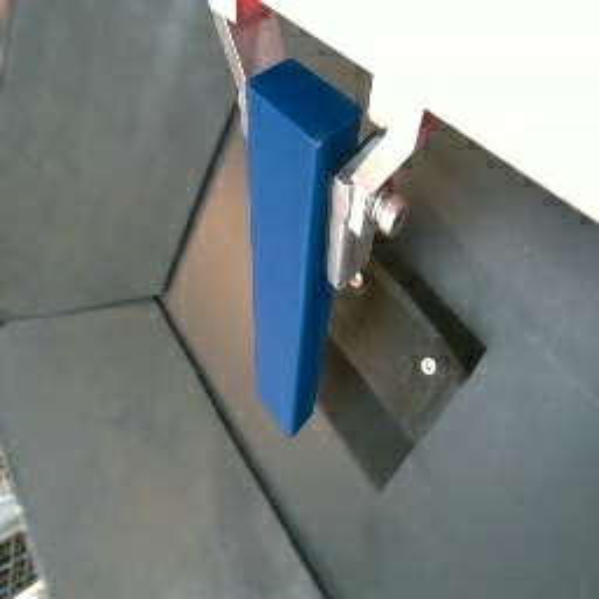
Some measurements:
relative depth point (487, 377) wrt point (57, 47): -8.6 centimetres
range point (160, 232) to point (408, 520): 33.9 centimetres
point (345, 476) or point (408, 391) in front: Point (408, 391)
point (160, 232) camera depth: 42.2 centimetres
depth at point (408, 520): 29.7 centimetres
